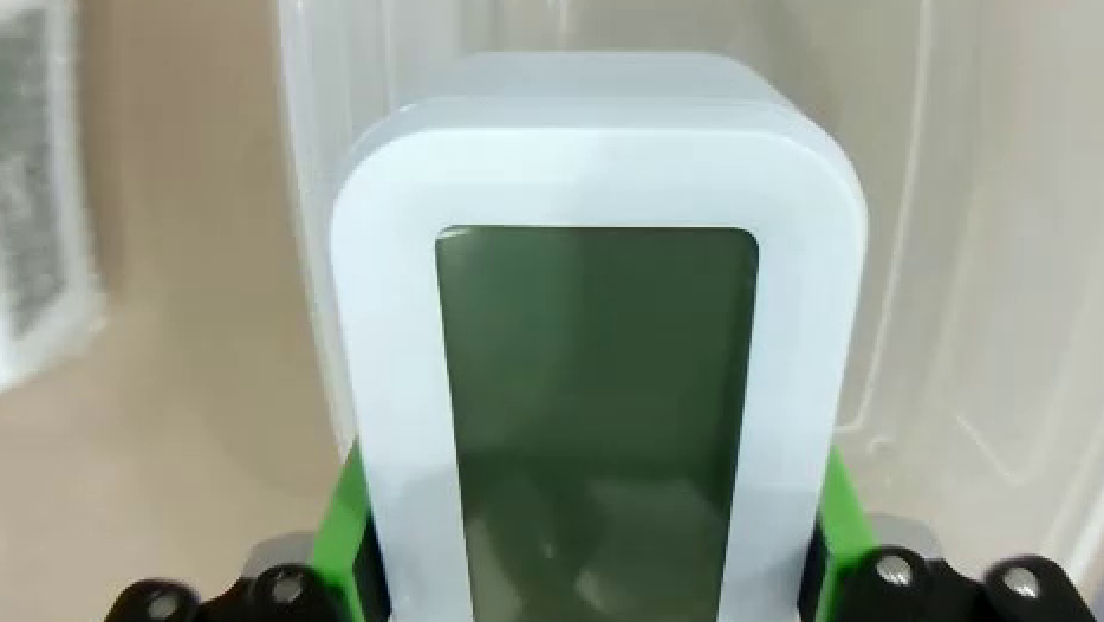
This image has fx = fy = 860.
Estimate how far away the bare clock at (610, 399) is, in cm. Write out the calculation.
Physical size: about 6.0 cm
Edges: (353, 399), (835, 399)
Size in the image = 835 - 353 = 482 px
Depth = focal length * physical size / size in the image = 860 * 6.0 / 482 = 10.7 cm
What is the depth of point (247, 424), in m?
0.334
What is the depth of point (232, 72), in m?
0.272
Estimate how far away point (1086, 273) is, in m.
0.244
